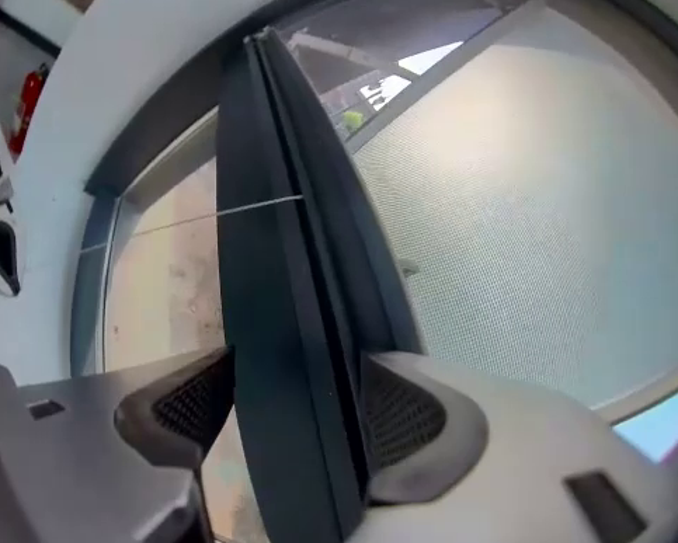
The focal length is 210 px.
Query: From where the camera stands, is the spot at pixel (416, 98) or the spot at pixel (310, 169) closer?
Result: spot at pixel (310, 169)
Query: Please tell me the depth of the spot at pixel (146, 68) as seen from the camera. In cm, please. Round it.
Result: 21
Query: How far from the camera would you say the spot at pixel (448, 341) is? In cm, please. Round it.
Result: 41
